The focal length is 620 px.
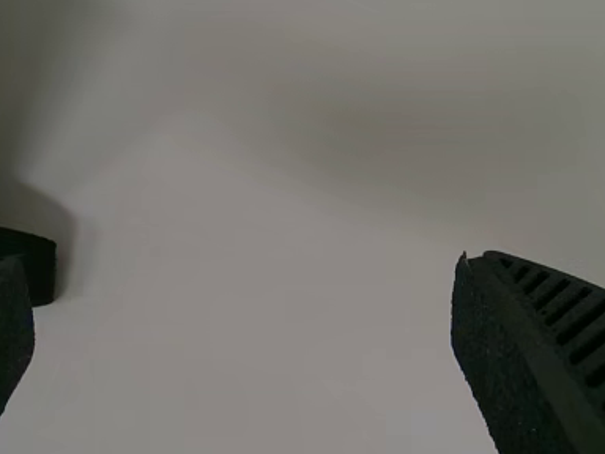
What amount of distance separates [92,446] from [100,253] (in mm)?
82

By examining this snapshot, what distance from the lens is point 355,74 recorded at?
10.40 inches

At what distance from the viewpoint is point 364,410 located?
23.0cm

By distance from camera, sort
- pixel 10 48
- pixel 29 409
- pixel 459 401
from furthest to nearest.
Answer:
pixel 10 48, pixel 29 409, pixel 459 401

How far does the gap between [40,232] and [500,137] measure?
0.676 feet

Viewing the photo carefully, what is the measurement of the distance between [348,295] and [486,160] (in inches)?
2.94

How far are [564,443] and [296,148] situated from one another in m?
0.202

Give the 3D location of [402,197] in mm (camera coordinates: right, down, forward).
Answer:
(39, -11, 246)

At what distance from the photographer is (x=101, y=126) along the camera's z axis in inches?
11.38

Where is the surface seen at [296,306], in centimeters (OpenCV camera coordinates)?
(-0.2, 3.2, 24.6)

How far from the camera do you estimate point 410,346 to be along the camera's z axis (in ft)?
0.761

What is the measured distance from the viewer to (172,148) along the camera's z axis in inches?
10.90

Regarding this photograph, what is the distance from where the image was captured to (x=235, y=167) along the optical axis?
0.876 feet

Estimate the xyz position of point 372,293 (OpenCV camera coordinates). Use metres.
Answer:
(0.027, 0.026, 0.240)

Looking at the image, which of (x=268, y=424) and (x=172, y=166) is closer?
(x=268, y=424)

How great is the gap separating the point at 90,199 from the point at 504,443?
0.232m

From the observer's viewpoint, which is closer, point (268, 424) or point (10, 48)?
point (268, 424)

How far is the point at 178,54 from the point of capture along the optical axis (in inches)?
11.34

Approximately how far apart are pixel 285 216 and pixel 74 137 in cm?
11.4

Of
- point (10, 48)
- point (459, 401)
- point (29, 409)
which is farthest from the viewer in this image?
point (10, 48)

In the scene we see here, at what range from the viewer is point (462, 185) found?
9.51 inches

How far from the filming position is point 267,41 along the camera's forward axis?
278mm
